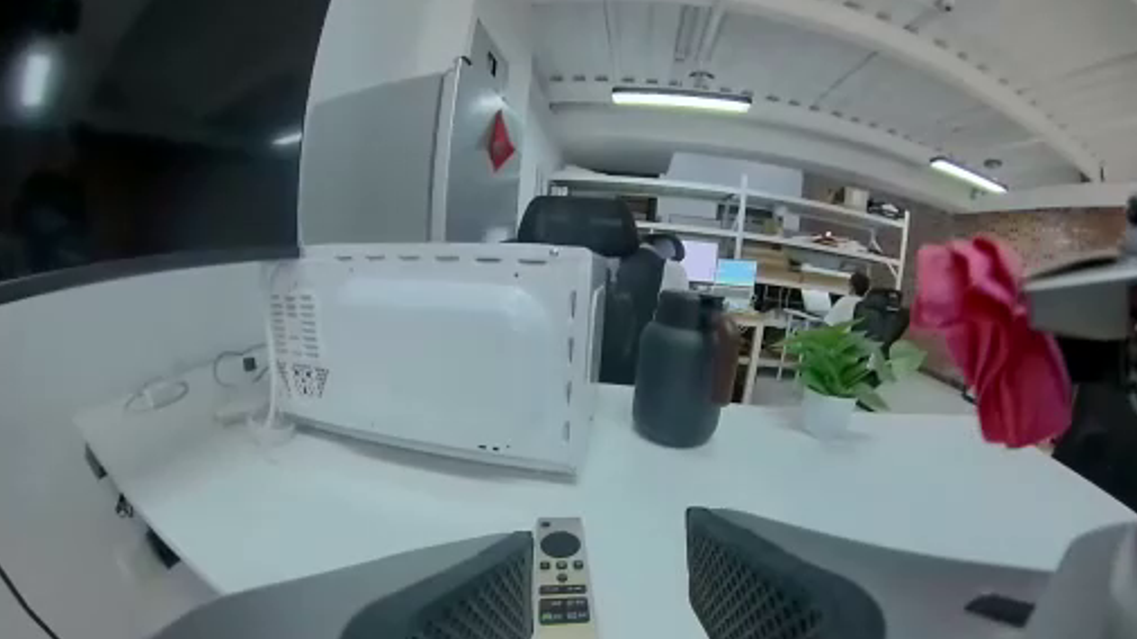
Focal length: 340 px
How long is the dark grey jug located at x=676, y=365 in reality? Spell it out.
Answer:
twenty-two centimetres
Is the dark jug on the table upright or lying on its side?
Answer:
Upright
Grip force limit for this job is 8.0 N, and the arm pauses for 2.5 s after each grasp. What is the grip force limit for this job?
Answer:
The grip force limit is 8.0 N.
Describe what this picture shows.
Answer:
A gripper's two jaws reach over a white table in an office, with a white appliance, a dark jug, a potted plant and a remote control on it, and a pinkish-red cloth held up at the right.
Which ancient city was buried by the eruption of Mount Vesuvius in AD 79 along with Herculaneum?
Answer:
Pompeii was buried by that eruption along with Herculaneum.
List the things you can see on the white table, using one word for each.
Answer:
Appliance, jug, plant, remote
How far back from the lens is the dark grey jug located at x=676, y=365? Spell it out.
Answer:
forty-five centimetres
